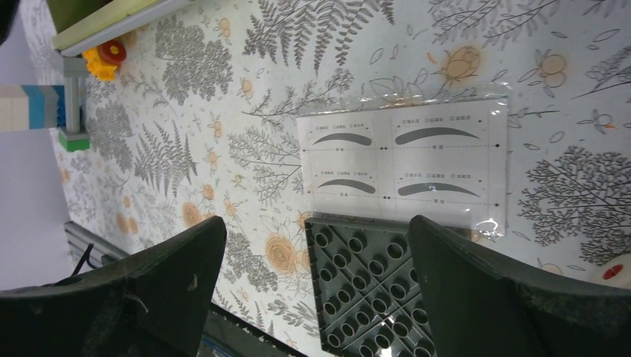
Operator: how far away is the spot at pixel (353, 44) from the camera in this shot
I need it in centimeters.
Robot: Estimated at 22 centimeters.
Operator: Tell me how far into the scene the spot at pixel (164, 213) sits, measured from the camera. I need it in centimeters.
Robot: Roughly 44 centimeters.
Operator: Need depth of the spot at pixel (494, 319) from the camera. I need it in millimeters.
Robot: Maybe 76 millimeters.
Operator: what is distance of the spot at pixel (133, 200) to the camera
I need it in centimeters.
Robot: That's 48 centimeters.
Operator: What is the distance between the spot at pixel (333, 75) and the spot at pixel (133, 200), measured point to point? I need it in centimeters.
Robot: Close to 40 centimeters.
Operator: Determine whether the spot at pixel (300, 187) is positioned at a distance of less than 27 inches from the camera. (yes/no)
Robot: yes
